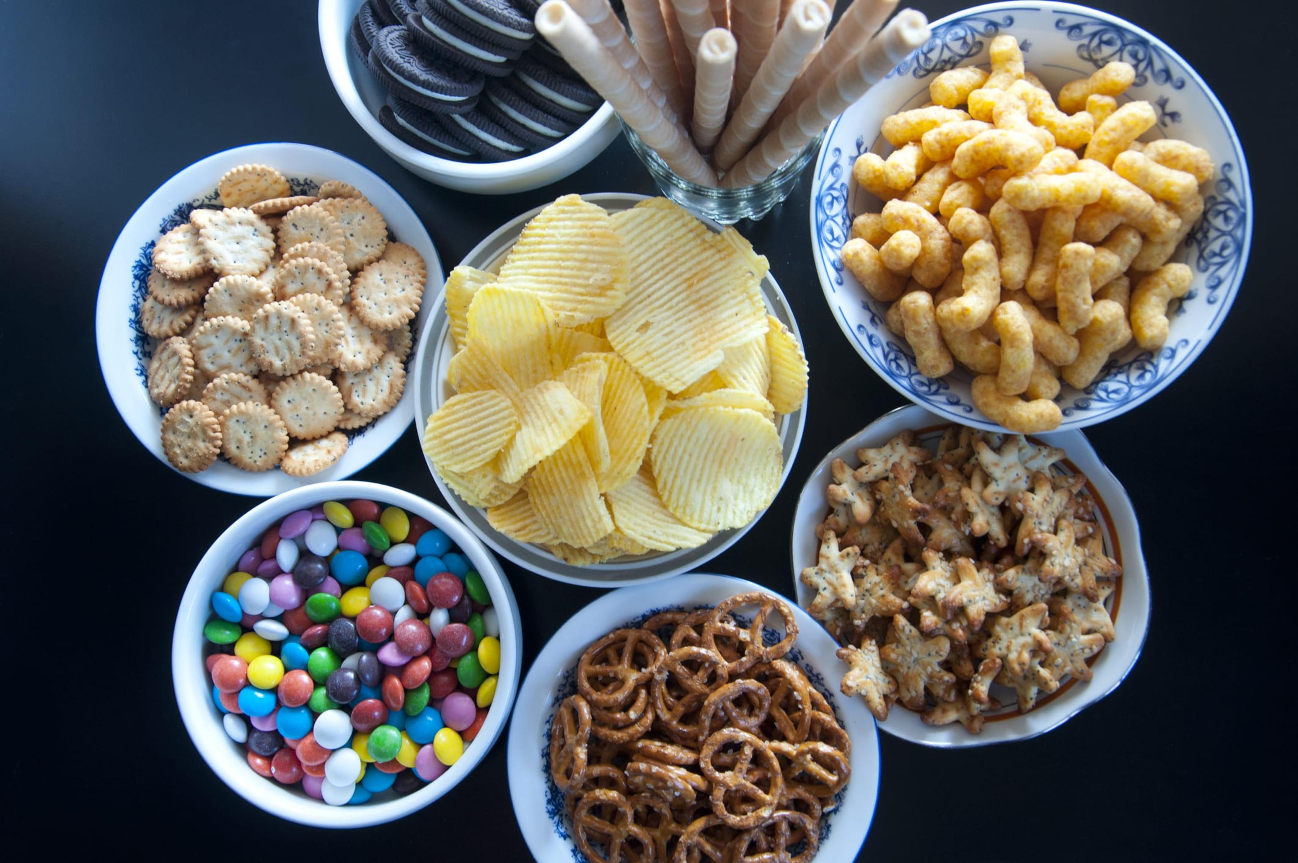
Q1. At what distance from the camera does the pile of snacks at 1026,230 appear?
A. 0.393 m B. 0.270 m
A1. A

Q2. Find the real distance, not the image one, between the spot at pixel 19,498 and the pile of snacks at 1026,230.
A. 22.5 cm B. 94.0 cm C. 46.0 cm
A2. C

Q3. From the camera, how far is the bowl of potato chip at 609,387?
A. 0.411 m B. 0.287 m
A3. A

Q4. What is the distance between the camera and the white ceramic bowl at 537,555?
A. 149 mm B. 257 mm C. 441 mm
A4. C

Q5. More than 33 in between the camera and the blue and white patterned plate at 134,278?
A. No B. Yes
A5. A

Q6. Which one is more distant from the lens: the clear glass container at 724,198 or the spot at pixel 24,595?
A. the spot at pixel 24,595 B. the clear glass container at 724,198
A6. A

